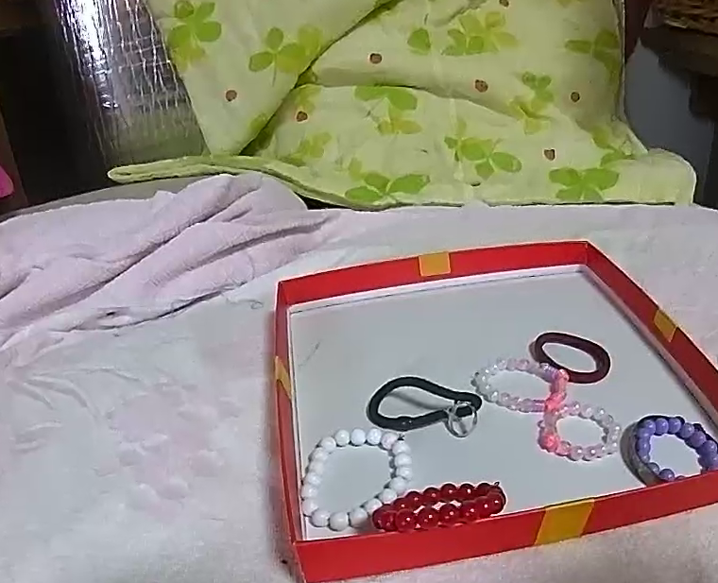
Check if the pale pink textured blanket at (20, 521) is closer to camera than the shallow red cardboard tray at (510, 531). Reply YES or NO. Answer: NO
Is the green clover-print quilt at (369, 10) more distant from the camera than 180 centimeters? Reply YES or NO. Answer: NO
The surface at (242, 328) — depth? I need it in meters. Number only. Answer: 0.474
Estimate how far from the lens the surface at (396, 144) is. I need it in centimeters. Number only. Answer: 82.1
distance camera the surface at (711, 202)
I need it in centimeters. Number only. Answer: 109.1
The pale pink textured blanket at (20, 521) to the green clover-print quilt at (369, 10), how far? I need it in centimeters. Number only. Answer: 85.8
